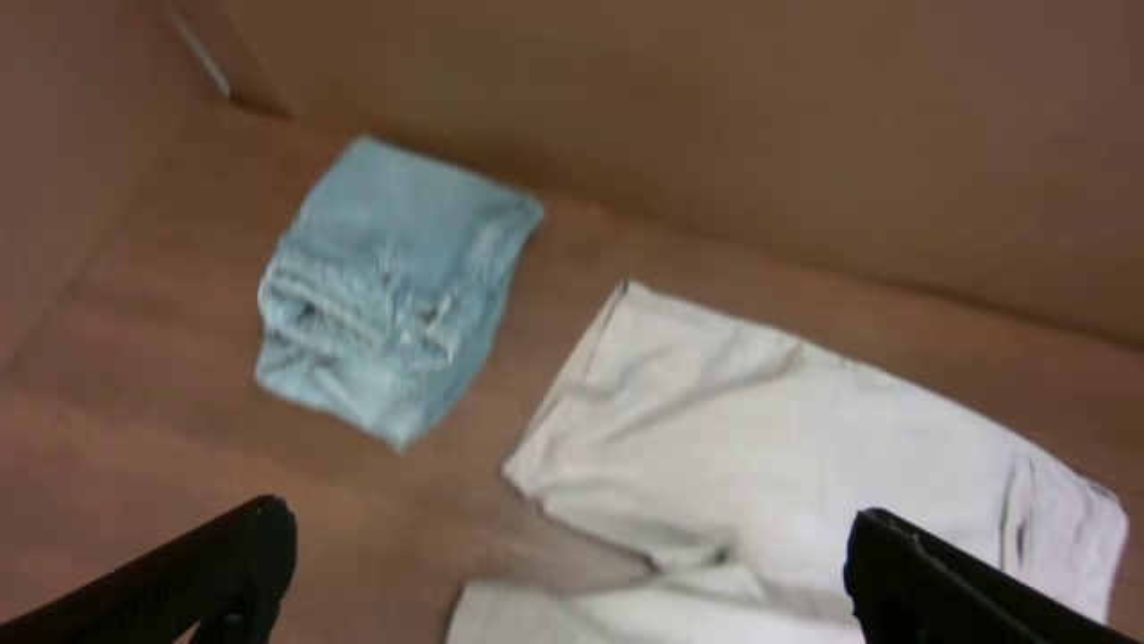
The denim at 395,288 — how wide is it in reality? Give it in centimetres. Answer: 21.8
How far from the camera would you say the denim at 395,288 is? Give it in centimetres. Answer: 57.3
